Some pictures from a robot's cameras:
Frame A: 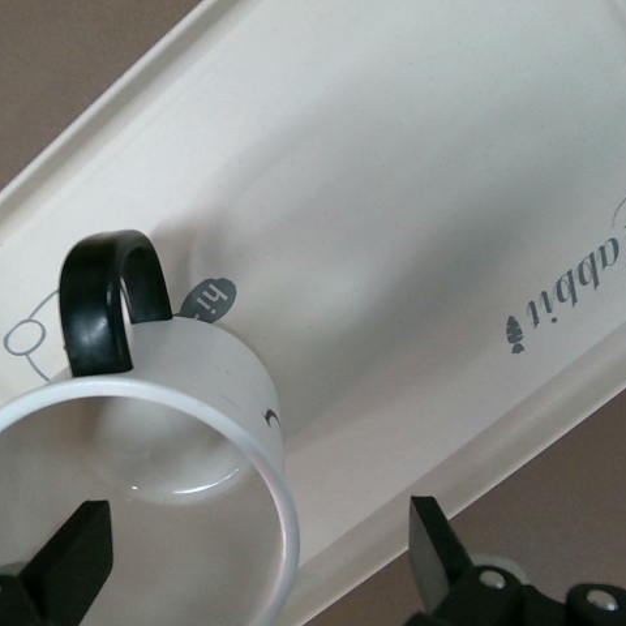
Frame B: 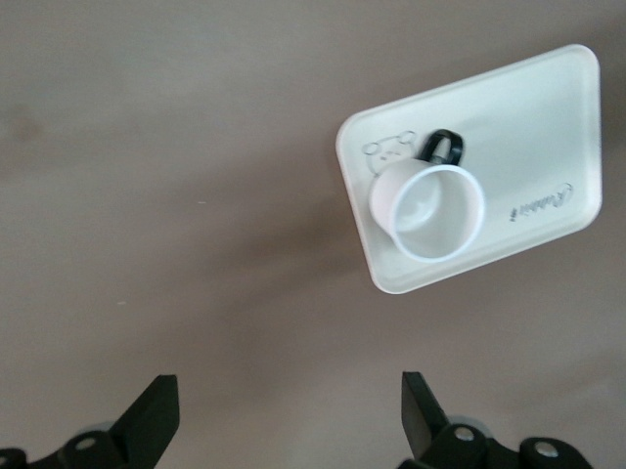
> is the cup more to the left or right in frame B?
right
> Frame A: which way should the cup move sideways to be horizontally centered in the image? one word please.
right
